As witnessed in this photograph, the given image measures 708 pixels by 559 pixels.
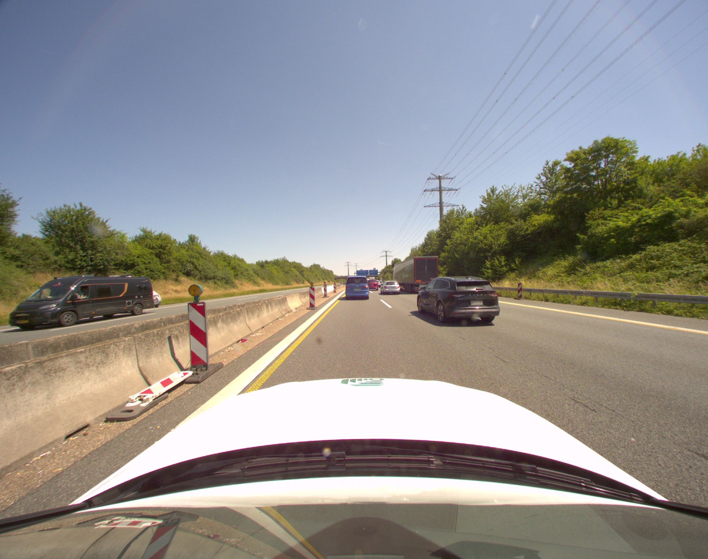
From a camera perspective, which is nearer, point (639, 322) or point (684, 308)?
point (639, 322)

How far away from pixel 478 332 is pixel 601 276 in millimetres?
15524

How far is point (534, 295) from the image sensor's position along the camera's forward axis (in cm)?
1901

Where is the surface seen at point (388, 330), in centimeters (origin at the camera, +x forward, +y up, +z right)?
(783, -154, 89)

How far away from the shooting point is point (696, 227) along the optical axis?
15094 mm

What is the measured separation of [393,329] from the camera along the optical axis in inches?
314

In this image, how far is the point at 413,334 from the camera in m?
7.25

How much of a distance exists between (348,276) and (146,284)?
13.7m

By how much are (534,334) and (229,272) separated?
56.4 m

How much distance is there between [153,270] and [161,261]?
110 inches

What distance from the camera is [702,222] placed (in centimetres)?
1429

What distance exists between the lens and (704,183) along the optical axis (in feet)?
56.9

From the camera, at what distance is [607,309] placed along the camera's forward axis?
12163 millimetres

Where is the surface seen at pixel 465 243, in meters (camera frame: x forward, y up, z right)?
(36.36, 4.61, 14.67)

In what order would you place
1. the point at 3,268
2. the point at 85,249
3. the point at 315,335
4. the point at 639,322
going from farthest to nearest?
the point at 85,249, the point at 3,268, the point at 639,322, the point at 315,335

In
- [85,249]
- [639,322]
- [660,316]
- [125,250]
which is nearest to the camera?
[639,322]

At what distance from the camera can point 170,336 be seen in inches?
175

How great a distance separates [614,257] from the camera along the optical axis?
18430 mm

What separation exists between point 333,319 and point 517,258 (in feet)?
86.4

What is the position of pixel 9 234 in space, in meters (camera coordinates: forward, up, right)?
(21.42, 3.50, -28.26)

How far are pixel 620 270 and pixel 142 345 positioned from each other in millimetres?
23080

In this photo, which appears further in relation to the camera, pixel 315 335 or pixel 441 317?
pixel 441 317
